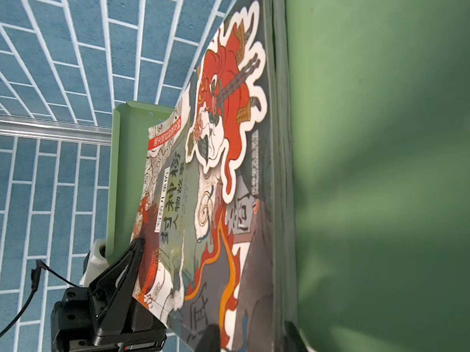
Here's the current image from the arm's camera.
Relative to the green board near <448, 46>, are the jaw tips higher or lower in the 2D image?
lower
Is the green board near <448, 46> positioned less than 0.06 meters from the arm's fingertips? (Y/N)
N
